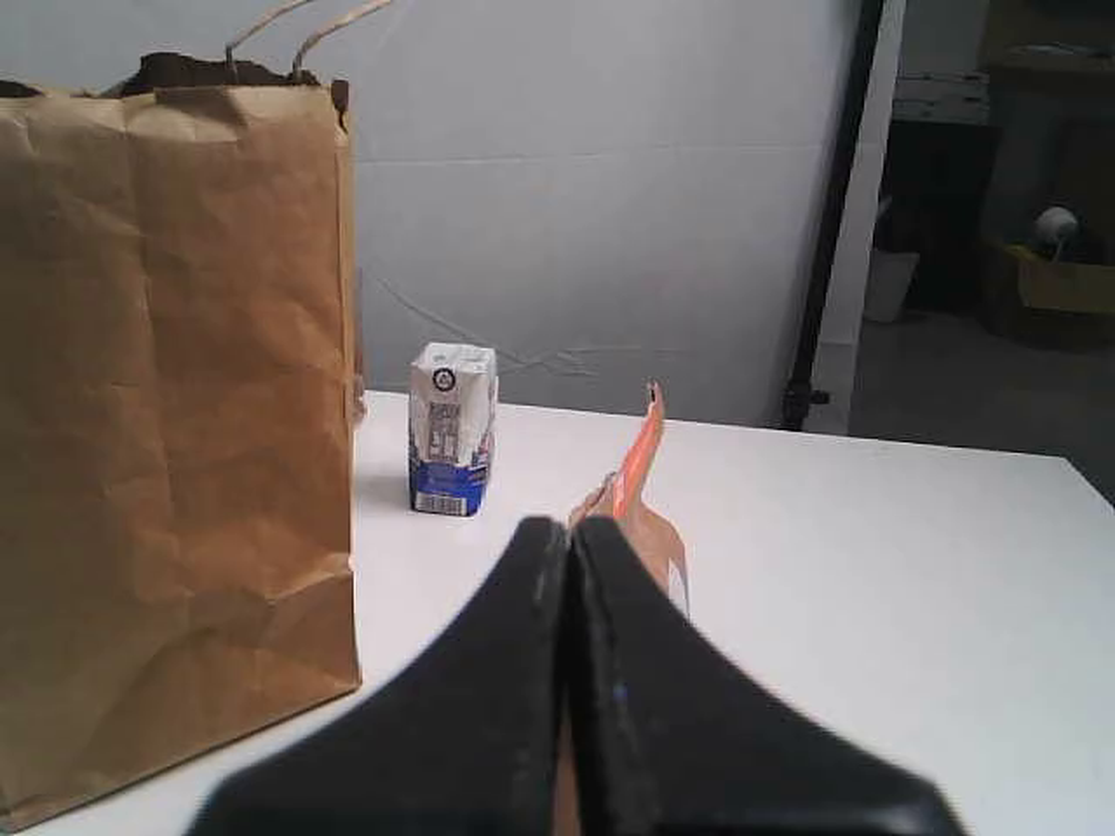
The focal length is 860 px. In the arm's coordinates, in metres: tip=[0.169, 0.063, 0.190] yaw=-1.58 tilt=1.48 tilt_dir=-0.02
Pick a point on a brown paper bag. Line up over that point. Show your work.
Brown paper bag: pixel (166, 438)
Spot straight below the gripper: below the image
Gap right in the image ≈ -0.128 m
Gap up in the image ≈ 0.164 m
Image right, in the arm's axes = (cos(yaw), sin(yaw)) = (cos(-1.58), sin(-1.58)) = (-0.009, -1.000)
Image up, in the arm's axes = (-sin(yaw), cos(yaw)) = (1.000, -0.009)
Move = gap right × image right + gap up × image up = -0.128 × (-0.009, -1.000) + 0.164 × (1.000, -0.009) = (0.165, 0.127) m
Target = tip + move = (0.169, 0.063) + (0.165, 0.127) = (0.334, 0.190) m
Length of the move = √(0.165² + 0.127²) = 0.208 m
Lined up already (within 0.02 m)? 0.208 ≥ 0.02, so no
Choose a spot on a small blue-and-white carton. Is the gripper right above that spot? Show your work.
Small blue-and-white carton: pixel (450, 431)
Spot straight below the gripper: below the image
Gap right in the image ≈ -0.049 m
Gap up in the image ≈ 0.354 m
Image right, in the arm's axes = (cos(yaw), sin(yaw)) = (cos(-1.58), sin(-1.58)) = (-0.009, -1.000)
Image up, in the arm's axes = (-sin(yaw), cos(yaw)) = (1.000, -0.009)
Move = gap right × image right + gap up × image up = -0.049 × (-0.009, -1.000) + 0.354 × (1.000, -0.009) = (0.354, 0.046) m
Target = tip + move = (0.169, 0.063) + (0.354, 0.046) = (0.523, 0.109) m
Length of the move = √(0.354² + 0.046²) = 0.357 m
Lined up (within 0.02 m)? 0.357 ≥ 0.02, so no
